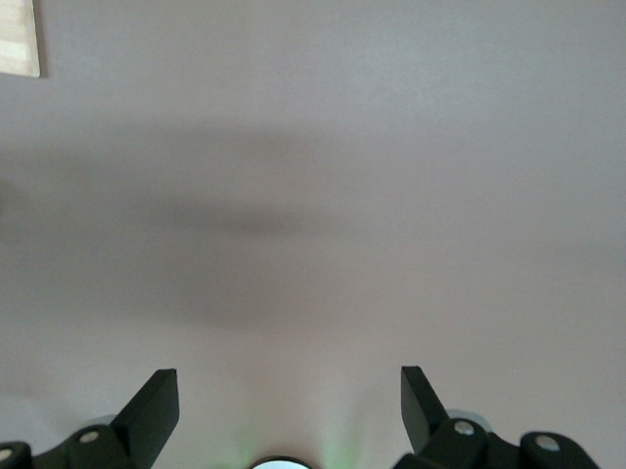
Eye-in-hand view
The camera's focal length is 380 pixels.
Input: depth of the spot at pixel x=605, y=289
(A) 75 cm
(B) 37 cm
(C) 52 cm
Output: (C) 52 cm
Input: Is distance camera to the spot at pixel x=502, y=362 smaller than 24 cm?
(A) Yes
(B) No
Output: (B) No
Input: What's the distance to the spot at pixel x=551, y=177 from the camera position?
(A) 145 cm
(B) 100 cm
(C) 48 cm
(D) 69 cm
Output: (C) 48 cm
